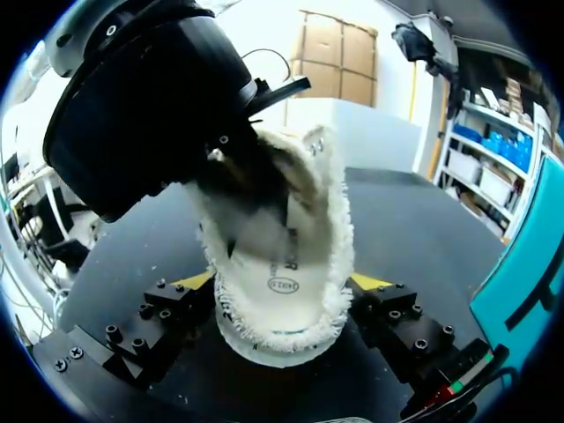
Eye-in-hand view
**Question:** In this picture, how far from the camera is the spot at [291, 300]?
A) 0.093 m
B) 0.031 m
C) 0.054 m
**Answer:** A

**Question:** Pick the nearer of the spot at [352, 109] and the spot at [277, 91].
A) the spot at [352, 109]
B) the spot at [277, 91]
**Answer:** B

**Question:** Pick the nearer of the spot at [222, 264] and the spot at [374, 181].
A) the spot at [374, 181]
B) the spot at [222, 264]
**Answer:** B

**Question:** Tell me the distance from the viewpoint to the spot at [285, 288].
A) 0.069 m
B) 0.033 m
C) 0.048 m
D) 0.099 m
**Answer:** D

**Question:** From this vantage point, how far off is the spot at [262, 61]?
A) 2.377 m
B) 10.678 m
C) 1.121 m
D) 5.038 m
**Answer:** C

